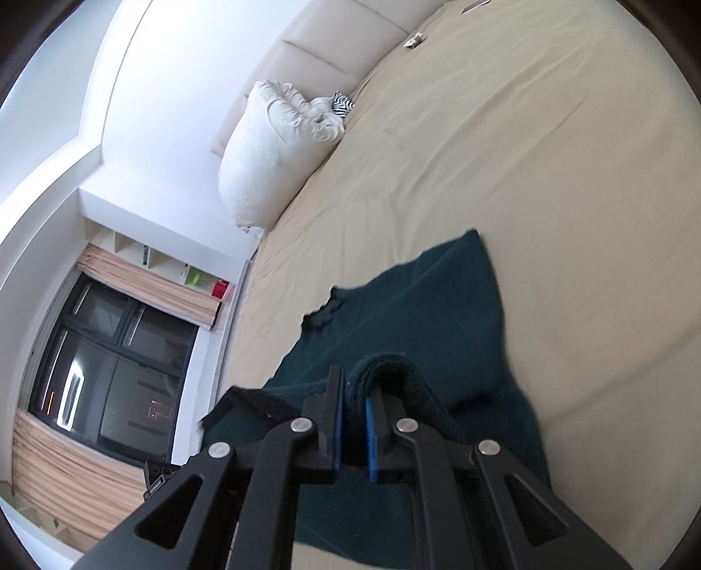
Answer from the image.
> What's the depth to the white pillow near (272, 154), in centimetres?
94
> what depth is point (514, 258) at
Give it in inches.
8
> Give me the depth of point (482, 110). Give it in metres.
0.28
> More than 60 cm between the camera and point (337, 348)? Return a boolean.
False
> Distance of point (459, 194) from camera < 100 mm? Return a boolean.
False
